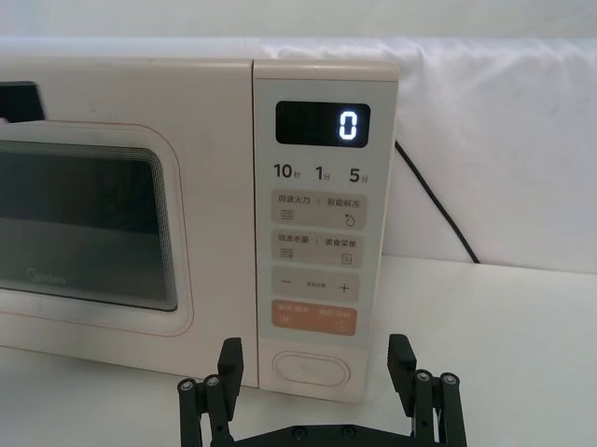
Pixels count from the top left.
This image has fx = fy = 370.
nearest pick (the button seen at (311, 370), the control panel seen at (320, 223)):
The control panel
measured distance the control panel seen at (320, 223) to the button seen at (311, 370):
11.5 cm
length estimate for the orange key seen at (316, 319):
5.8 cm
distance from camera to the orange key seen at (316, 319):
24.9 cm
